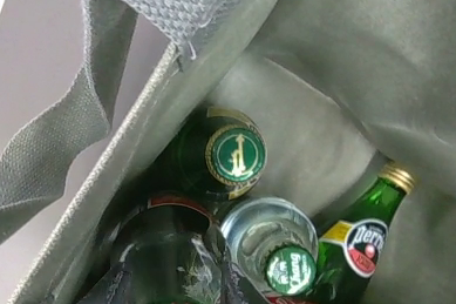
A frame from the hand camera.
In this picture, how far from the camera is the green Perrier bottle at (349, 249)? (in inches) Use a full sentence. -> In camera coordinates, the green Perrier bottle at (349, 249) has a depth of 13.7 inches.
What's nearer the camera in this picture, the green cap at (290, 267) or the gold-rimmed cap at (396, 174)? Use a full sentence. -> Comparing the green cap at (290, 267) with the gold-rimmed cap at (396, 174), the nearer to the camera is the green cap.
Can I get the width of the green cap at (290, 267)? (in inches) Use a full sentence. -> The real-world width of the green cap at (290, 267) is close to 1.0 inches.
